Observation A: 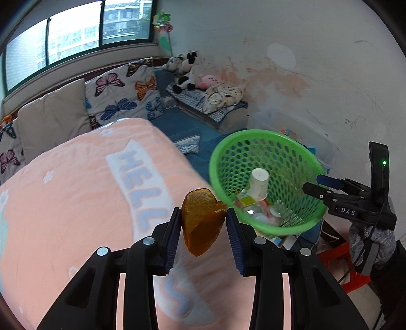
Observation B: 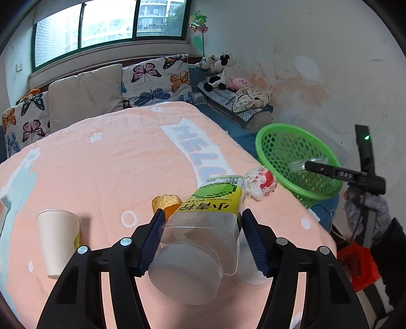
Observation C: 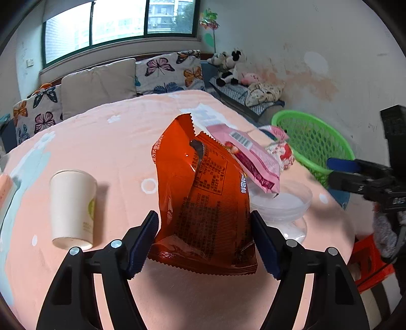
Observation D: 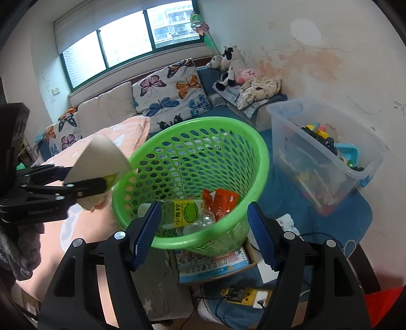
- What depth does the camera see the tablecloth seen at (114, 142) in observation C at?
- 28 centimetres
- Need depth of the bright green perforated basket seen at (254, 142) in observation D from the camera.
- 23 centimetres
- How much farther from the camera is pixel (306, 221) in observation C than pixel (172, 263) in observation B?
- 11 centimetres
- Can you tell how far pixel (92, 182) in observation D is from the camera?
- 14 centimetres
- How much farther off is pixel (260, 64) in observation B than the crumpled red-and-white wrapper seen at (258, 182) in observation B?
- 71 centimetres
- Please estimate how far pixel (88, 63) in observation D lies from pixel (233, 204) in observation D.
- 251 centimetres
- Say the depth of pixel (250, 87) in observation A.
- 92 centimetres
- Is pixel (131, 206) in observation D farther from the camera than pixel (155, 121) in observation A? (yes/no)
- no
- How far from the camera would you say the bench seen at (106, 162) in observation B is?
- 28 centimetres
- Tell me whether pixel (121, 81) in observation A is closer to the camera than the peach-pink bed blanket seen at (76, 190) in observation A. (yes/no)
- no
